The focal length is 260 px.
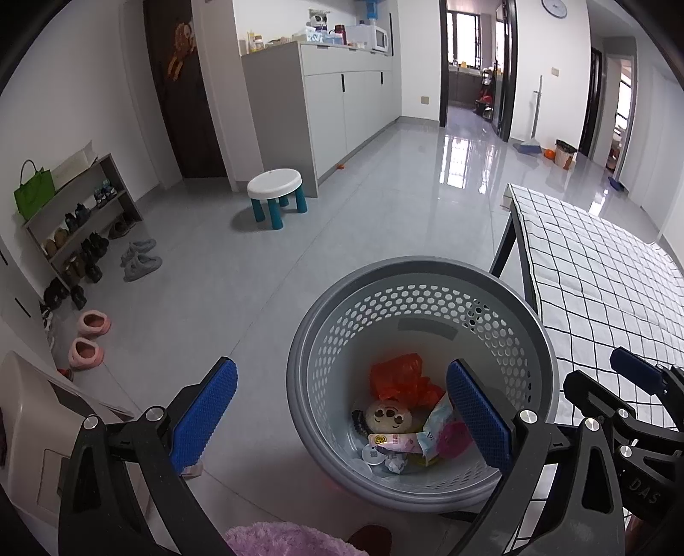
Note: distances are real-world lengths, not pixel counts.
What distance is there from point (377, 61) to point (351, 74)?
0.584 meters

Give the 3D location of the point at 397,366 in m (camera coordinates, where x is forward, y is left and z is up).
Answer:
(0.382, -0.084, -0.123)

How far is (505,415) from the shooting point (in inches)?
2.53

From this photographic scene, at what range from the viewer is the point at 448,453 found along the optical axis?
0.976 feet

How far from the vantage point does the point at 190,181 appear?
5.971 feet

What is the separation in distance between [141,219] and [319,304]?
196.6 cm

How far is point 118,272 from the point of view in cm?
109.5

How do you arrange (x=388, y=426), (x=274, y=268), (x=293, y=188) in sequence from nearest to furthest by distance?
(x=388, y=426), (x=274, y=268), (x=293, y=188)

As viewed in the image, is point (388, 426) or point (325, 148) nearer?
point (388, 426)

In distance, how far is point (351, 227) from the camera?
1.139m

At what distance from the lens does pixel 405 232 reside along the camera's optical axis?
1104 millimetres

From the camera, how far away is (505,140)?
2199 mm

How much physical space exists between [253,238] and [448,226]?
0.902 metres

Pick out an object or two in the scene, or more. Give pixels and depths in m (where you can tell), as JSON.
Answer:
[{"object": "shoe rack", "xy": [81, 218]}, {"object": "orange plastic bag", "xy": [400, 377], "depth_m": 0.372}, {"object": "grey perforated basket", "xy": [423, 267], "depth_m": 0.297}, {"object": "white checked cloth", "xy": [599, 278]}]

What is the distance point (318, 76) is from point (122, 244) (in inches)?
62.81

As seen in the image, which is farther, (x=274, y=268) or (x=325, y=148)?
(x=325, y=148)

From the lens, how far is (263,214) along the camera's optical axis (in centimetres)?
121.7

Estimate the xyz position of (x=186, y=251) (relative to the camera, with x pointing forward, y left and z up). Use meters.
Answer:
(1.129, 0.774, 0.171)
